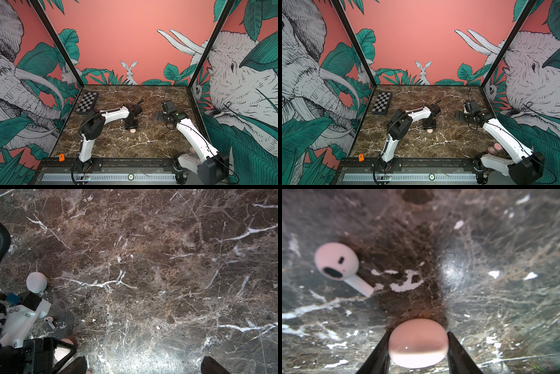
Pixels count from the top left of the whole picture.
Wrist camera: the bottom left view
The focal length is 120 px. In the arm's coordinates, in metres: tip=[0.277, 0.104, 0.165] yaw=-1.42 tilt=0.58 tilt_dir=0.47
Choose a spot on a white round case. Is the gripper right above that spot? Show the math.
White round case: at (36, 283)
Where the gripper would land: (157, 328)
Offset right in the image ≈ -0.288 m
Offset up in the image ≈ 0.099 m
Image right, in the arm's axes = (cos(yaw), sin(yaw)) = (cos(-1.42), sin(-1.42)) = (0.150, -0.989)
Image up, in the arm's axes = (-sin(yaw), cos(yaw)) = (0.989, 0.150)
Move = offset right · image right + offset up · image up = -0.288 · (0.150, -0.989) + 0.099 · (0.989, 0.150) = (0.055, 0.300) m
New position = tip + move = (0.277, 0.104) + (0.055, 0.300) = (0.332, 0.404) m
Distance to move = √(0.055² + 0.300²) = 0.305 m
Lined up (within 0.02 m)? 0.305 ≥ 0.02, so no
